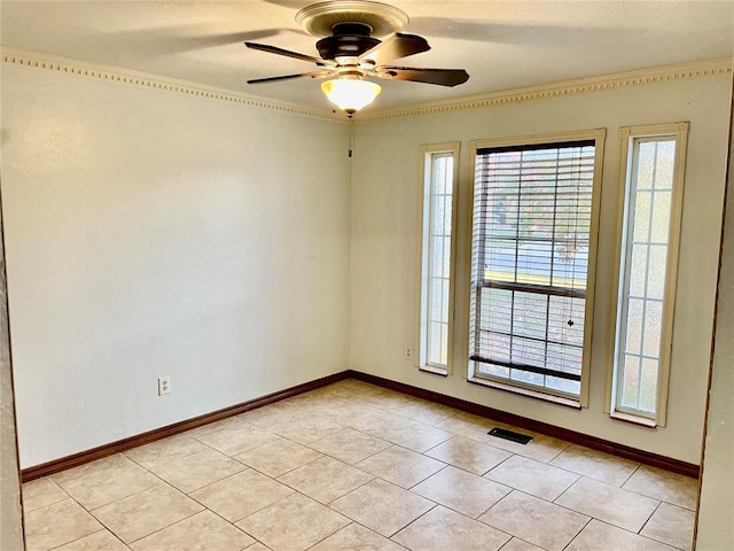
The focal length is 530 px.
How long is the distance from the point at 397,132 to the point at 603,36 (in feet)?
7.01

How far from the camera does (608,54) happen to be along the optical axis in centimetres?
286

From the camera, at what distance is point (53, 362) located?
314 cm

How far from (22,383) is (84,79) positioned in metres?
1.80

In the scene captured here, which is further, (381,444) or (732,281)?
(381,444)

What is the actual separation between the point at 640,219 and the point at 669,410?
3.91ft

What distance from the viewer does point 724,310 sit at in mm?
679

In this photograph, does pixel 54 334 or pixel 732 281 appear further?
pixel 54 334

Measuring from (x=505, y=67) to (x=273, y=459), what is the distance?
9.23 ft

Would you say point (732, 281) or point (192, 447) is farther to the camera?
point (192, 447)

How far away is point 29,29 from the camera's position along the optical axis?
254 centimetres

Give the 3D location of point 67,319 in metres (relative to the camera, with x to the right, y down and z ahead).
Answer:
(-1.80, 0.26, 3.18)

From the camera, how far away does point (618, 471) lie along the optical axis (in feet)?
10.8

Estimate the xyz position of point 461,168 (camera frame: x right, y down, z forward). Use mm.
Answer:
(732, -830, 4109)

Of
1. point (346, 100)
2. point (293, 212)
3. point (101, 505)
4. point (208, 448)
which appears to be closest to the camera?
point (346, 100)

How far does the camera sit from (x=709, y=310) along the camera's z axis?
10.1 ft

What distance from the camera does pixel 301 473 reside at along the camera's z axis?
10.6ft

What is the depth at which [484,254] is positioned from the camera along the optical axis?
13.4 ft

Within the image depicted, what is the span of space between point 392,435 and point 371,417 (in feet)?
1.19

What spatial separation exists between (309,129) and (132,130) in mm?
1517

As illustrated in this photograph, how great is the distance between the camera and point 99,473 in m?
3.18

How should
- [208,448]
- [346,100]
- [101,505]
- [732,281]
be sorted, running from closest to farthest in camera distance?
[732,281] → [346,100] → [101,505] → [208,448]

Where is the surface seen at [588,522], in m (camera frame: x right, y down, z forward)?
(1.15, 1.28, 2.74)
